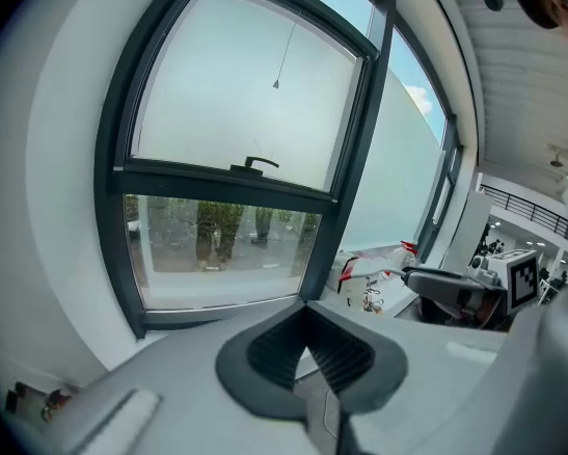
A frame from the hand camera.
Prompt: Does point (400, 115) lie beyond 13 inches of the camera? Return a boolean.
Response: true

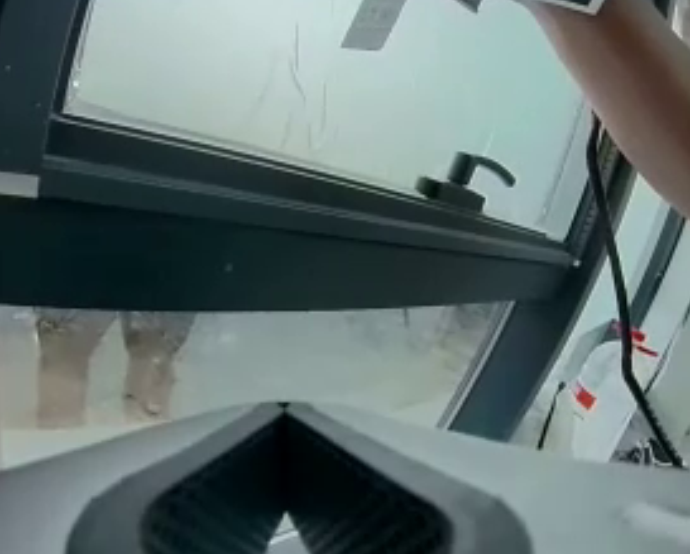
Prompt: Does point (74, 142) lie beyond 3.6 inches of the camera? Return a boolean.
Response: true

